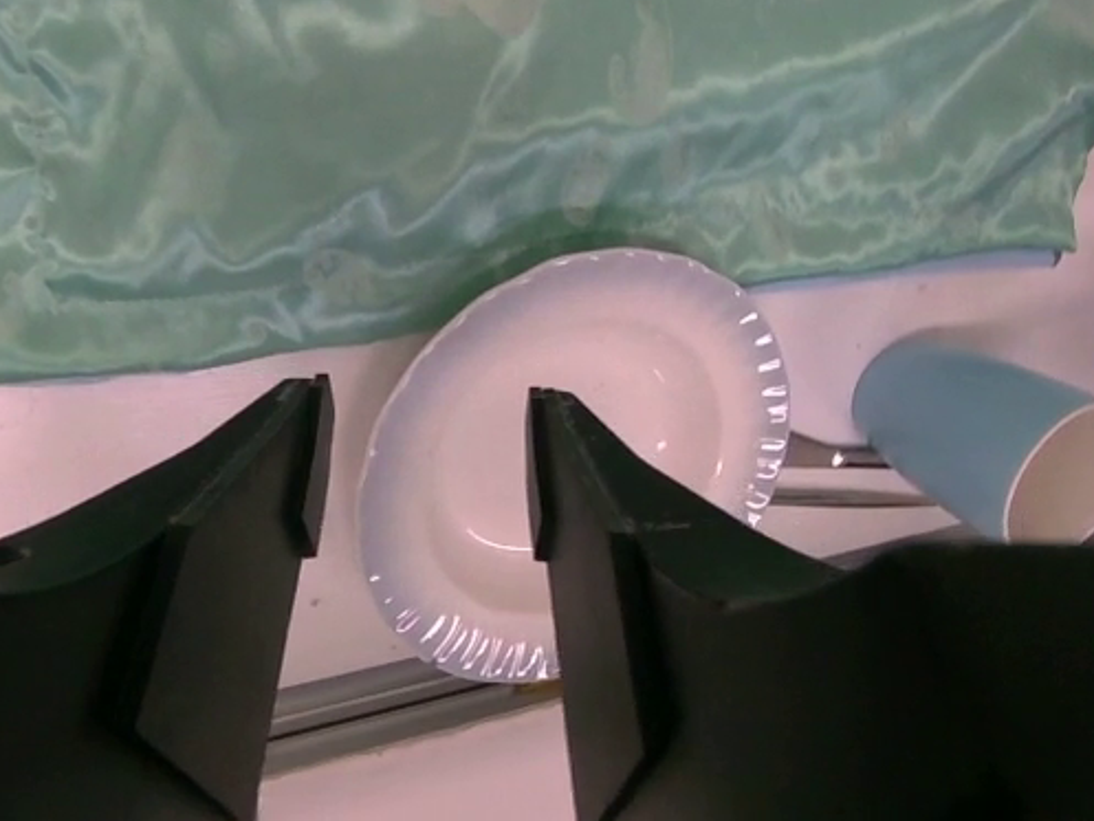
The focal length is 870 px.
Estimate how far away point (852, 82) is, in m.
0.383
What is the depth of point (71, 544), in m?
0.079
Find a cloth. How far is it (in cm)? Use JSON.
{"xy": [298, 51], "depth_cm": 29.4}
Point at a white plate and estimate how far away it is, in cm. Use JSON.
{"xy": [661, 344], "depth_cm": 38.1}
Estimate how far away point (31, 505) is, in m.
0.325
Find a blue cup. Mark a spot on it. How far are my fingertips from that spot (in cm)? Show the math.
Where the fingertips would meet: pixel (422, 404), depth: about 14.9 cm
Blue cup: pixel (1022, 454), depth: about 37.2 cm
Forward = object depth - fingertip depth = 37.2 - 14.9 = 22.3 cm
Right of the fingertips: about 25.1 cm
Down from the fingertips: about 4.7 cm
Distance = sqrt(forward^2 + right^2 + down^2) = sqrt(22.3^2 + 25.1^2 + 4.7^2) = 33.9 cm
